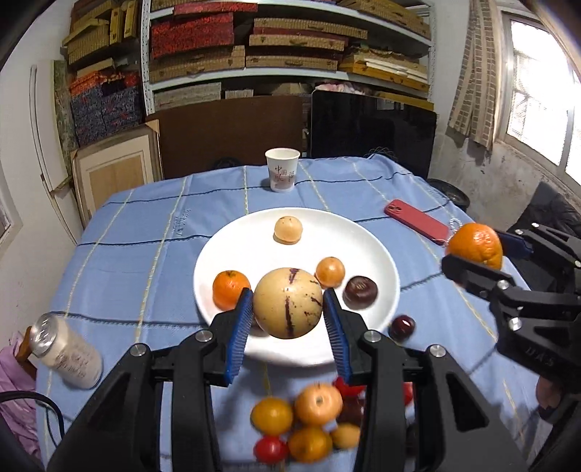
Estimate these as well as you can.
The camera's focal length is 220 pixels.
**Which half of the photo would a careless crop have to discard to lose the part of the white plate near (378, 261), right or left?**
right

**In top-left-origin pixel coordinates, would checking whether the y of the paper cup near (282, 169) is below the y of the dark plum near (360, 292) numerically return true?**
yes

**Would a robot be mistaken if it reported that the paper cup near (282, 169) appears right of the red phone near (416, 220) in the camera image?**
yes

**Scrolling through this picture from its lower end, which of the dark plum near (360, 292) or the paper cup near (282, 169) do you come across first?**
the dark plum

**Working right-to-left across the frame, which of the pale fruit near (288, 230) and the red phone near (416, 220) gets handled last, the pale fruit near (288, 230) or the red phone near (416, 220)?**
the pale fruit

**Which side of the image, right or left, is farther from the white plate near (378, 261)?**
left

